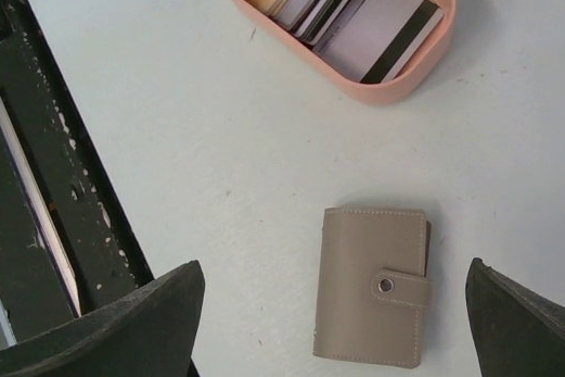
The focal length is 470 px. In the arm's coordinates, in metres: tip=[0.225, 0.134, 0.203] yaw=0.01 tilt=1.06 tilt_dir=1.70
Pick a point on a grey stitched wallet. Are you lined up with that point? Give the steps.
Grey stitched wallet: pixel (373, 283)
Spot straight below the gripper: (383, 283)
Gap right in the picture ≈ -0.006 m
Gap up in the picture ≈ 0.001 m
Picture right, in the arm's axes = (cos(yaw), sin(yaw)) = (cos(0.01), sin(0.01)) = (1.000, 0.010)
Picture up, in the arm's axes = (-sin(yaw), cos(yaw)) = (-0.010, 1.000)
Move = gap right × picture right + gap up × picture up = -0.006 × (1.000, 0.010) + 0.001 × (-0.010, 1.000) = (-0.006, 0.001) m
Goal = tip + move = (0.225, 0.134) + (-0.006, 0.001) = (0.219, 0.135) m
Length of the move = √((-0.006)² + 0.001²) = 0.006 m
Lined up (within 0.02 m)? 0.006 < 0.02, so yes
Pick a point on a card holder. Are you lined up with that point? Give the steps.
Card holder: pixel (409, 78)
Spot straight below the gripper: (383, 283)
Gap right in the picture ≈ 0.021 m
Gap up in the picture ≈ 0.139 m
Picture right, in the arm's axes = (cos(yaw), sin(yaw)) = (cos(0.01), sin(0.01)) = (1.000, 0.010)
Picture up, in the arm's axes = (-sin(yaw), cos(yaw)) = (-0.010, 1.000)
Move = gap right × picture right + gap up × picture up = 0.021 × (1.000, 0.010) + 0.139 × (-0.010, 1.000) = (0.020, 0.139) m
Goal = tip + move = (0.225, 0.134) + (0.020, 0.139) = (0.245, 0.273) m
Length of the move = √(0.020² + 0.139²) = 0.140 m
Lined up (within 0.02 m)? 0.140 ≥ 0.02, so no
